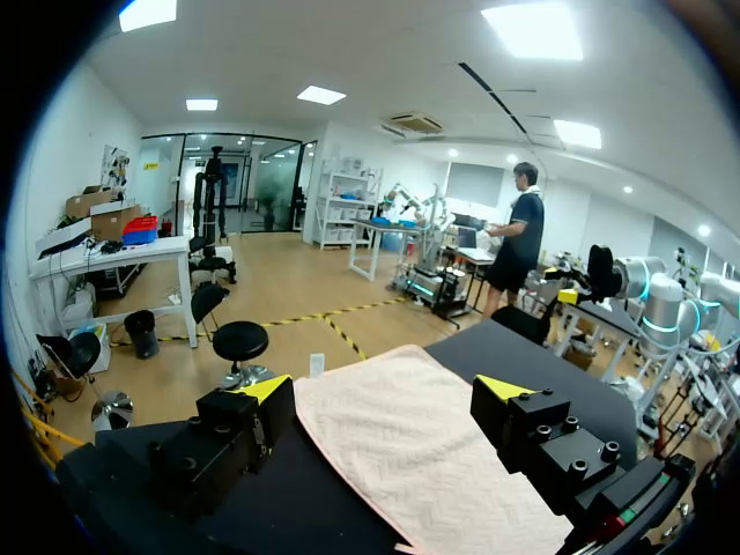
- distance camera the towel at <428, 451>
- 30.9 cm
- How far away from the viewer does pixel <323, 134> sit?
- 316.8 cm
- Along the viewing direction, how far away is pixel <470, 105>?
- 202.7 cm
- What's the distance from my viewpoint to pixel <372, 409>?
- 37.7 cm
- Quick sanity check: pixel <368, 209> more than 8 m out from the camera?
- No
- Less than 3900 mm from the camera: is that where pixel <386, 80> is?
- Yes
